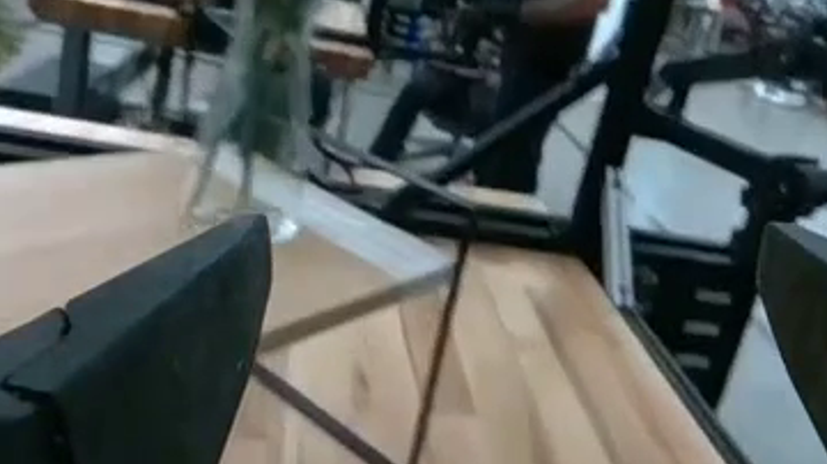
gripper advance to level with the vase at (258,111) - 0.258 meters
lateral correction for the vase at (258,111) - left
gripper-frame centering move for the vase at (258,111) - left 0.112 meters and down 0.064 meters
